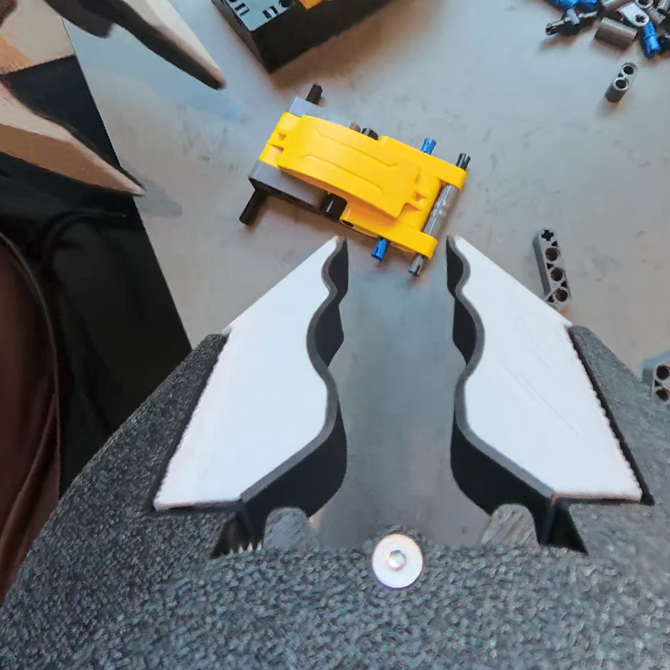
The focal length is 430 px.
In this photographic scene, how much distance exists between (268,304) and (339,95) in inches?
5.08

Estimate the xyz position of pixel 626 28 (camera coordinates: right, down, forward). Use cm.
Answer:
(12.7, -13.5, 15.4)

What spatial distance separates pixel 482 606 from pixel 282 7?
21.2 centimetres

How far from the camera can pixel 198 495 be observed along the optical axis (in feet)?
0.229

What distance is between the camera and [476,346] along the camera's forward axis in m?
0.092

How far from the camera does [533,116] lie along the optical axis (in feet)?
0.544

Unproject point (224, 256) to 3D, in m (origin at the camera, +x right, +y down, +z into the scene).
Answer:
(-0.043, -0.035, 0.185)

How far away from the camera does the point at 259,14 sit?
6.61 inches

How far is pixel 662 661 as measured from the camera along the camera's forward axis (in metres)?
0.043

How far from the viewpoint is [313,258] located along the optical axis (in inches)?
4.81

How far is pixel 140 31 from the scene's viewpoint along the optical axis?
13.9 cm

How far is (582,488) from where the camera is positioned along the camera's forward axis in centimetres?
6.2

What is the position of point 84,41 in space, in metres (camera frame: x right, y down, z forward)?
(-0.117, -0.144, 0.212)

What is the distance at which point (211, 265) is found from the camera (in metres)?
0.185
